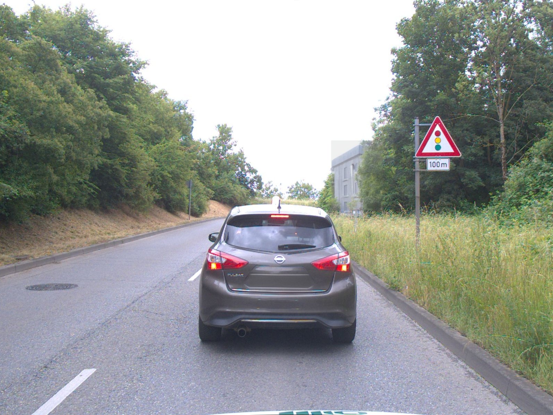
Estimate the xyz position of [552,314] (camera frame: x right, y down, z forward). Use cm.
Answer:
(239, 89, 477)

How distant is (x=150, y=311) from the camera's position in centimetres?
809

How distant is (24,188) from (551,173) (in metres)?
18.2

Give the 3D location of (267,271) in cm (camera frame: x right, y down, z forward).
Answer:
(-9, 63, 580)

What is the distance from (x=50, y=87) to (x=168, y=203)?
2684 centimetres

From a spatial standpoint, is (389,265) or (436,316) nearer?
(436,316)

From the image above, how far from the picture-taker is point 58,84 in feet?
55.4

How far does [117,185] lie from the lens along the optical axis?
26.2m

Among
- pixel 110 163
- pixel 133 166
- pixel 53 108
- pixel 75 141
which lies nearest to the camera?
pixel 53 108

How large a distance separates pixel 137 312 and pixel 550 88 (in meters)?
25.2

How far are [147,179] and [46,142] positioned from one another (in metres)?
16.1

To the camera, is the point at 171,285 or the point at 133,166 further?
the point at 133,166

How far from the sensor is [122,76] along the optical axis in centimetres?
2583

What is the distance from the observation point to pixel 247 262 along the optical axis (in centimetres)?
584

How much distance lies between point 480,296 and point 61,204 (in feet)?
63.7

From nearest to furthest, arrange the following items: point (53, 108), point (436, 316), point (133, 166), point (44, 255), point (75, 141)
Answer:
point (436, 316), point (44, 255), point (53, 108), point (75, 141), point (133, 166)

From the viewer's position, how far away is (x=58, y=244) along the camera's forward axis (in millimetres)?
17656

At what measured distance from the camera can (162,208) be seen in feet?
135

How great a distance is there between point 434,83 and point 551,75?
6559mm

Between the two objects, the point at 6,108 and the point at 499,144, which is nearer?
the point at 6,108

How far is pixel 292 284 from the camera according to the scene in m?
5.82

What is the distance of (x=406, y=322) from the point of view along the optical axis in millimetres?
7492

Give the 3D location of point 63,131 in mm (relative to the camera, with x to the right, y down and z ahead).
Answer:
(-5871, -1989, 15574)
